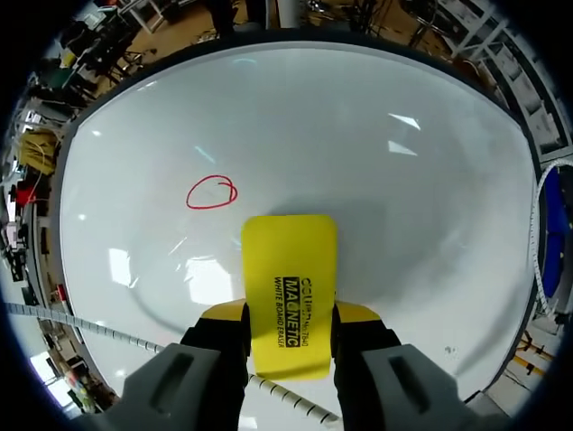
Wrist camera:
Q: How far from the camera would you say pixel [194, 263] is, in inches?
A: 5.0 inches
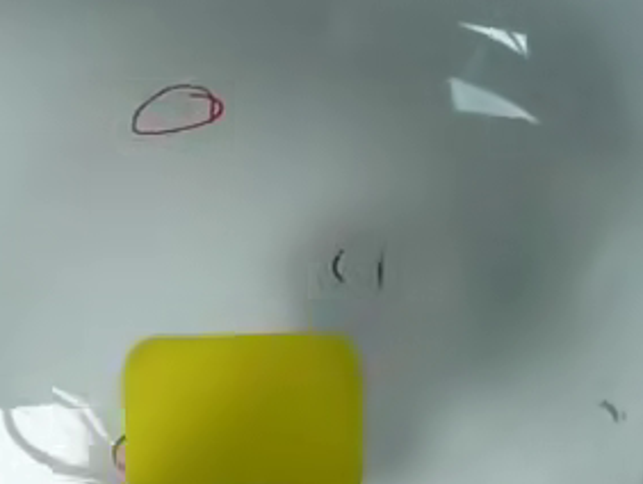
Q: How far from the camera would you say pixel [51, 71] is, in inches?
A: 8.1 inches
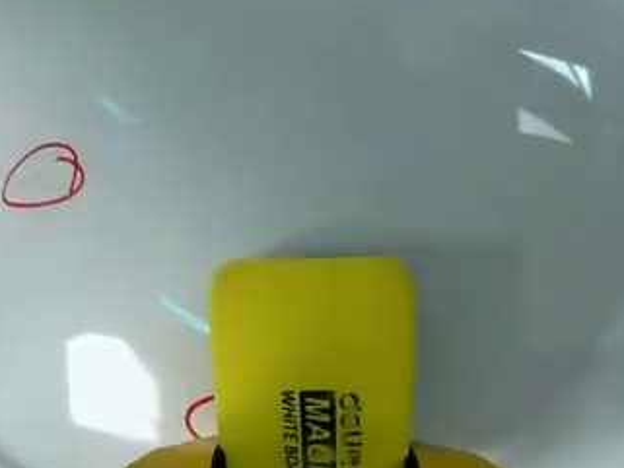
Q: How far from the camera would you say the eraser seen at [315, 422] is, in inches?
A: 3.3 inches
